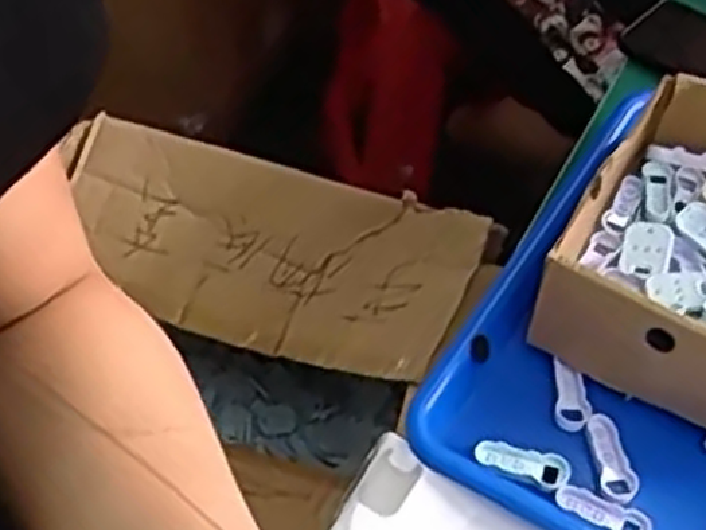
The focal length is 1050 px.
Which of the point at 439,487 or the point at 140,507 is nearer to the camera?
the point at 140,507

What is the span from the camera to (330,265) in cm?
96.6

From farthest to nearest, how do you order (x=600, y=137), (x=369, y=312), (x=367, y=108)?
(x=367, y=108) → (x=369, y=312) → (x=600, y=137)

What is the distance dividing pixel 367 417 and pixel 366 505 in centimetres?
55.4

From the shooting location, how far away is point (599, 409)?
1.923ft

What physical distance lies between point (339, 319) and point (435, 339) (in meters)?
0.092

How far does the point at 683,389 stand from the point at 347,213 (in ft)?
1.539

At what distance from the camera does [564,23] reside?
1.068 meters

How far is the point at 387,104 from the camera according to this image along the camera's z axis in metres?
1.602

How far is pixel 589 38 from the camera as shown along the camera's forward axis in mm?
1049

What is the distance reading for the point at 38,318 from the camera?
330 millimetres

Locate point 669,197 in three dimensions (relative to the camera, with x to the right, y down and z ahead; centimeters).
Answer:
(20.4, -4.4, 67.3)

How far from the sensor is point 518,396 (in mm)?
591

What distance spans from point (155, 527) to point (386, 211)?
690mm

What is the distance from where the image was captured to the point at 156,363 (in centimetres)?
33.6

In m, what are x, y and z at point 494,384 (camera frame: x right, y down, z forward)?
(0.081, 0.068, 0.591)

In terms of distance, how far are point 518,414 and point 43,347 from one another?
12.74 inches

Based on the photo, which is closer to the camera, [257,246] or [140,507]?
[140,507]

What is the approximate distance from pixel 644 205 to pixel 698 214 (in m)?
0.036

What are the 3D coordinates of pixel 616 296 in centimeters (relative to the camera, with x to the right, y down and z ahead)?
(13.8, 1.7, 54.2)

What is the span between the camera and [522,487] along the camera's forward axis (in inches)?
21.37

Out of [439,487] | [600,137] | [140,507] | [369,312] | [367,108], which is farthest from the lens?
[367,108]

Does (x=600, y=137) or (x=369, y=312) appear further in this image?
(x=369, y=312)
